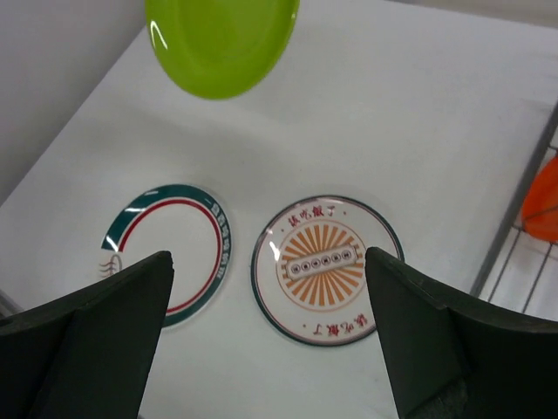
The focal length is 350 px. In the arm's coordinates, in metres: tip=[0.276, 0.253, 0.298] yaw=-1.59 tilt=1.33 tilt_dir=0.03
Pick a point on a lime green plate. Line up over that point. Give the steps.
Lime green plate: pixel (215, 47)
Going straight down, the gripper lands at: (332, 330)
Error right in the image ≈ -0.052 m
Error up in the image ≈ 0.184 m
Image right, in the arm's axes = (cos(yaw), sin(yaw)) = (cos(-1.59), sin(-1.59)) = (-0.019, -1.000)
Image up, in the arm's axes = (-sin(yaw), cos(yaw)) = (1.000, -0.019)
Move = error right × image right + error up × image up = -0.052 × (-0.019, -1.000) + 0.184 × (1.000, -0.019) = (0.185, 0.049) m
New position = tip + move = (0.276, 0.253) + (0.185, 0.049) = (0.461, 0.302) m
Length of the move = √(0.185² + 0.049²) = 0.191 m
Lined up before the move (within 0.02 m)? 0.191 ≥ 0.02, so no
